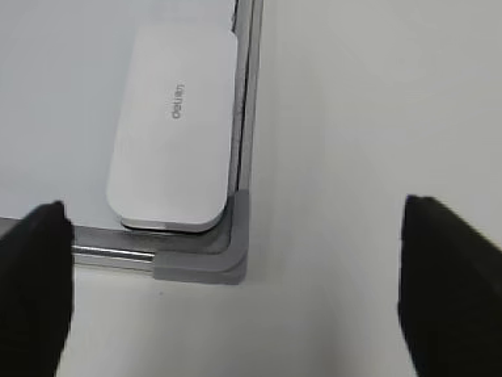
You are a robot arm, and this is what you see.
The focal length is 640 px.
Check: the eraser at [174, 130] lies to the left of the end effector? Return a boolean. True
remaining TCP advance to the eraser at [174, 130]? About 203mm along the axis.
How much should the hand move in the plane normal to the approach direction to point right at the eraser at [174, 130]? Shift 28mm left and 77mm down.
